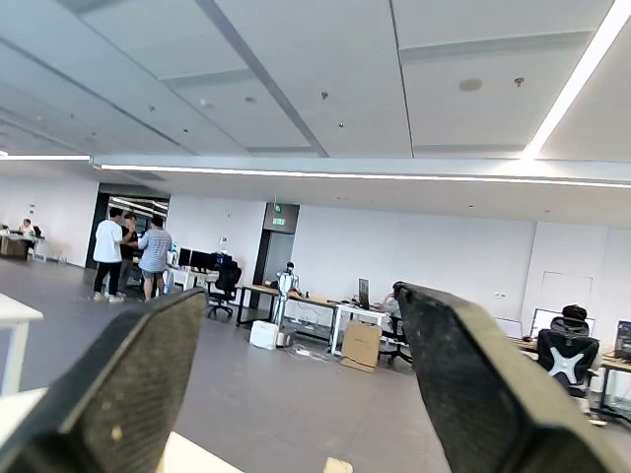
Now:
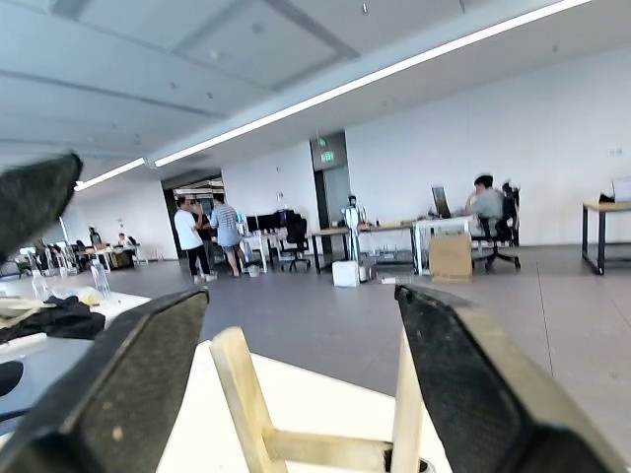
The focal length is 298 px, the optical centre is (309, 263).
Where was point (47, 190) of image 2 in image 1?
out of view
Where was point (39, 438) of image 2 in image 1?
on the gripper
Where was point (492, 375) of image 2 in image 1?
on the gripper
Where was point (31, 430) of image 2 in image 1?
on the gripper
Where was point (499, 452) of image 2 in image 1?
on the gripper
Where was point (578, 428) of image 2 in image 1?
on the gripper
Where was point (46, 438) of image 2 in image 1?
on the gripper
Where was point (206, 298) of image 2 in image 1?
on the gripper
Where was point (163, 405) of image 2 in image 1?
on the gripper
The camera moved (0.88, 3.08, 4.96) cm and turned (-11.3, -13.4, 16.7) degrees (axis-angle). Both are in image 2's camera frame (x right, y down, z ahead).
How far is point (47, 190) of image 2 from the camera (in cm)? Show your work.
Match in image 1: out of view, so can't triangulate
Depth by eye ≈ 14.6 cm
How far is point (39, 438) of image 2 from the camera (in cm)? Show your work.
Match in image 1: it moves with the camera, so can't triangulate
Depth by eye ≈ 4.9 cm
